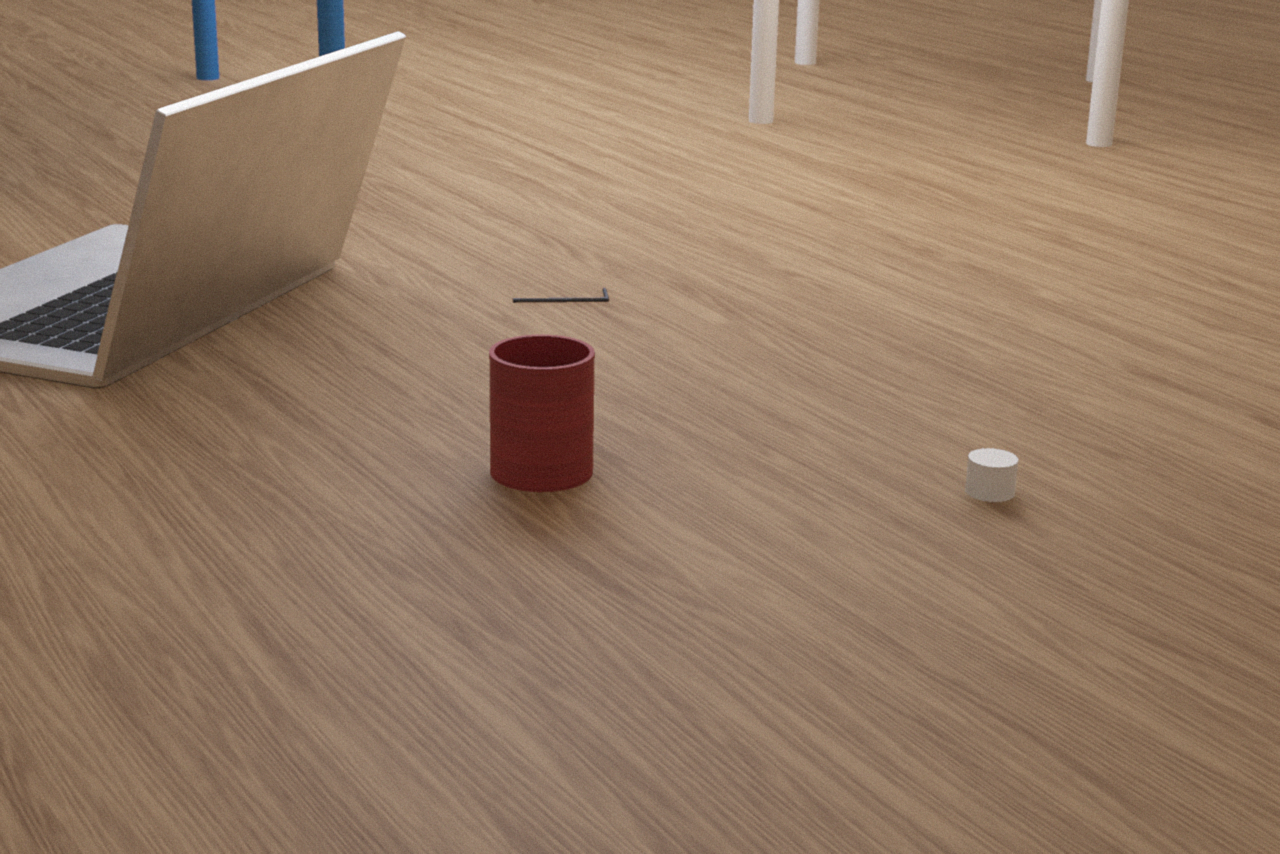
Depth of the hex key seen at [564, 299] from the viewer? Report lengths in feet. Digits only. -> 5.0
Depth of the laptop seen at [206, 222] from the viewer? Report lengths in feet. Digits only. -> 4.4
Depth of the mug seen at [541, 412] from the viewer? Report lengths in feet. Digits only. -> 3.8
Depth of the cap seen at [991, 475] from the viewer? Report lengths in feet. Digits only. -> 3.8
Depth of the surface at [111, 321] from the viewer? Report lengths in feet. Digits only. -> 4.2
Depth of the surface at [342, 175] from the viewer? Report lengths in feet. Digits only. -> 5.0
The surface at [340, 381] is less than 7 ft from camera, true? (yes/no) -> yes
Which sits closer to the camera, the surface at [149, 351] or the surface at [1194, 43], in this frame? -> surface at [149, 351]
